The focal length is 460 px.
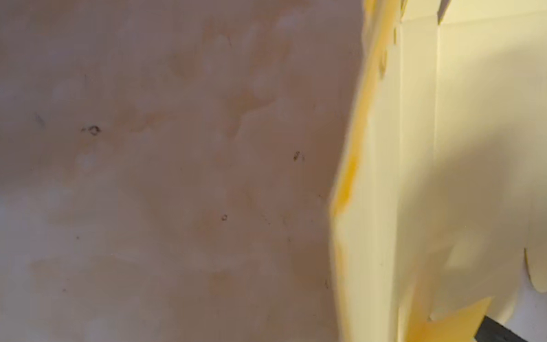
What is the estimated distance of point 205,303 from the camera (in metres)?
0.184

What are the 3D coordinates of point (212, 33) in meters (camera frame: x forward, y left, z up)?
(0.195, 0.020, 0.047)

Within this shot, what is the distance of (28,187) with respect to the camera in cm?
16.3

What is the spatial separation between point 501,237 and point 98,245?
0.730 ft

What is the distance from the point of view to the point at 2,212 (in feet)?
0.523

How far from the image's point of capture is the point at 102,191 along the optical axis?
0.565 feet

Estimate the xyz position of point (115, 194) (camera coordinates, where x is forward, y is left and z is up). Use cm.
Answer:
(17.4, 5.1, -0.9)

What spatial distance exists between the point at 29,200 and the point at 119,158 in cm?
2.9

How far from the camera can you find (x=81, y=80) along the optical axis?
0.173 meters

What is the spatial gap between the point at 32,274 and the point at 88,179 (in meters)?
0.033

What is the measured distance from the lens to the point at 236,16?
0.200 metres

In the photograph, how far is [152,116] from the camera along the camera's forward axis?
18.2 centimetres

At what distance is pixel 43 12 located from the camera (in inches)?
6.68

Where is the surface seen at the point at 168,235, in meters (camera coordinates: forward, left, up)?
(0.180, 0.036, -0.023)

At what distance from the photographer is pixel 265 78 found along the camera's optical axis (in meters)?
0.204
